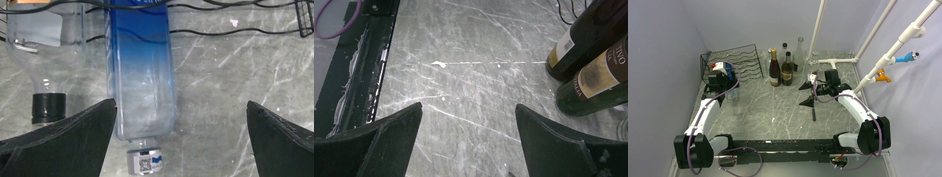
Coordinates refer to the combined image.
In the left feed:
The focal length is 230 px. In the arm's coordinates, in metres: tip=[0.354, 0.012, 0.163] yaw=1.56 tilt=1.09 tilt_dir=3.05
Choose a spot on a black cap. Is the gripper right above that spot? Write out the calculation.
Black cap: at (48, 107)
Going straight down, the gripper lands at: (172, 111)
Error right in the picture: about -0.118 m
Error up in the picture: about 0.001 m
Picture right, in the arm's axes = (cos(yaw), sin(yaw)) = (cos(1.56), sin(1.56)) = (0.011, 1.000)
Picture up, in the arm's axes = (-sin(yaw), cos(yaw)) = (-1.000, 0.011)
Move = error right * picture right + error up * picture up = -0.118 * (0.011, 1.000) + 0.001 * (-1.000, 0.011) = (-0.002, -0.118) m
New position = tip + move = (0.354, 0.012) + (-0.002, -0.118) = (0.352, -0.106) m
Length of the move = sqrt((-0.002)^2 + (-0.118)^2) = 0.118 m
Lined up (within 0.02 m)? 0.118 >= 0.02, so no
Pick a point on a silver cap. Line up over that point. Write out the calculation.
Silver cap: at (144, 162)
Going straight down, the gripper lands at: (172, 111)
Error right in the picture: about -0.024 m
Error up in the picture: about -0.048 m
Picture right, in the arm's axes = (cos(yaw), sin(yaw)) = (cos(1.56), sin(1.56)) = (0.011, 1.000)
Picture up, in the arm's axes = (-sin(yaw), cos(yaw)) = (-1.000, 0.011)
Move = error right * picture right + error up * picture up = -0.024 * (0.011, 1.000) + (-0.048) * (-1.000, 0.011) = (0.048, -0.025) m
New position = tip + move = (0.354, 0.012) + (0.048, -0.025) = (0.402, -0.013) m
Length of the move = sqrt(0.048^2 + (-0.025)^2) = 0.054 m
Lined up to begin with (within 0.02 m)? 0.054 >= 0.02, so no
